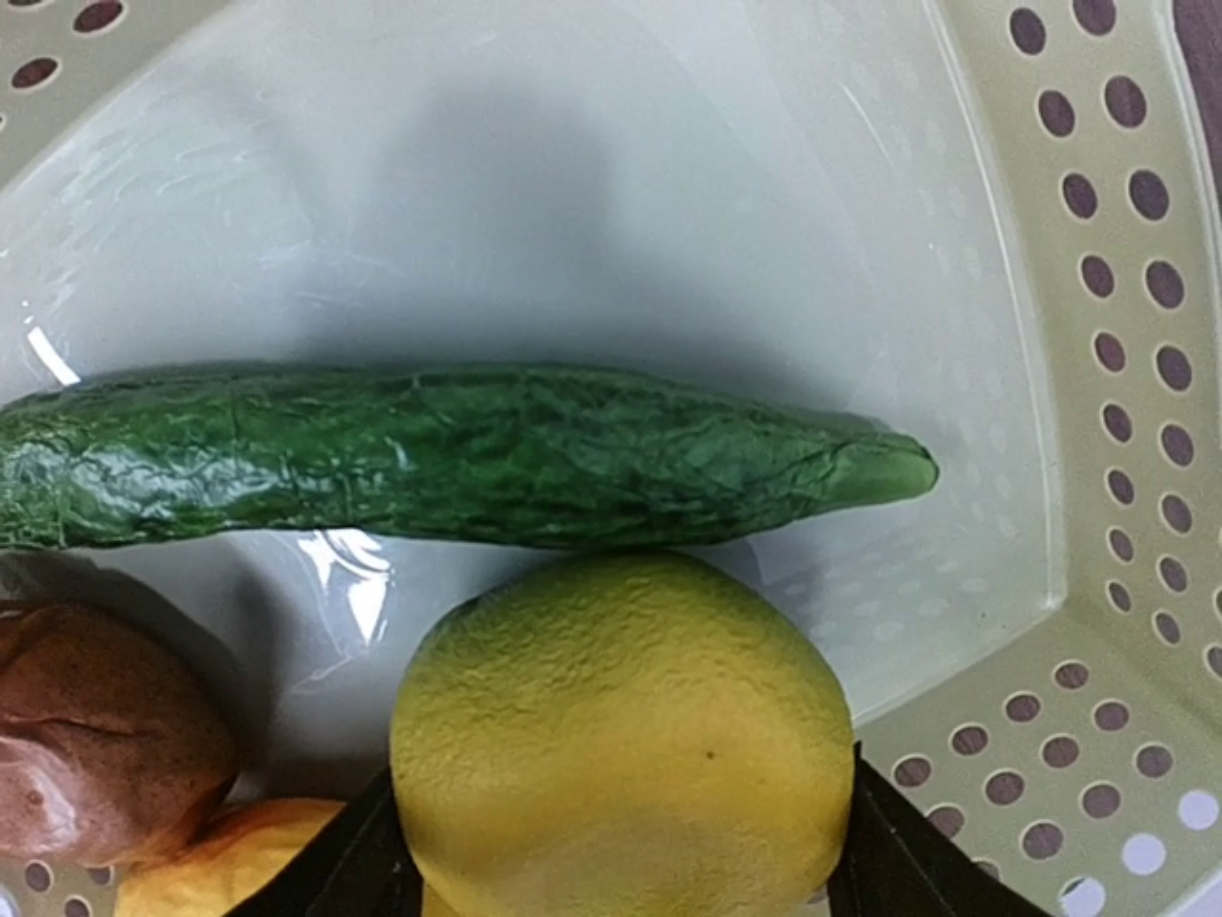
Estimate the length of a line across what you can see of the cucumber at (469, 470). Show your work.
Actual size: about 2.6 cm
Edges: (469, 363), (469, 541)
Apparent size = 541 - 363 = 178 px
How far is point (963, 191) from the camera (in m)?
0.10
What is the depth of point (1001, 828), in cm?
9.9
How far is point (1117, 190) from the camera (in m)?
0.08
